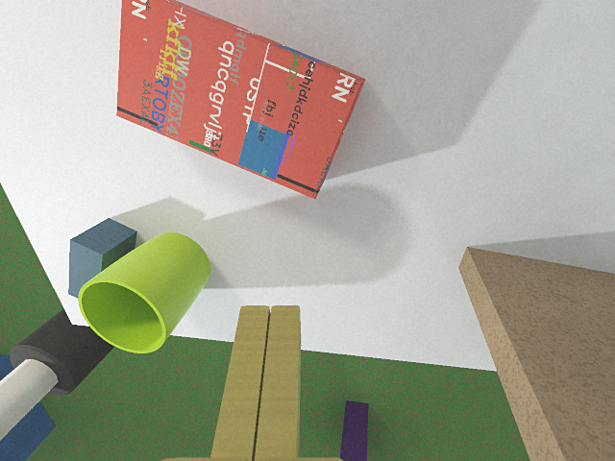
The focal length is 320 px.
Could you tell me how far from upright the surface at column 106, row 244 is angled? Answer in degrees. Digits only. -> 0
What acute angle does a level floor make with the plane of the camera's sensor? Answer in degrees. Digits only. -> 29
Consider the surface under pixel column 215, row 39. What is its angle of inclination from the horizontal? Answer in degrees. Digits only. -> 0
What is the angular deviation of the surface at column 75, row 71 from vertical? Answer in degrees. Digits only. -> 90
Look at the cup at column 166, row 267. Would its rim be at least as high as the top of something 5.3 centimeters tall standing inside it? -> yes
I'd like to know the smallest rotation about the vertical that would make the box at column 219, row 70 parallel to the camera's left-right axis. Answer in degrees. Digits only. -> 20
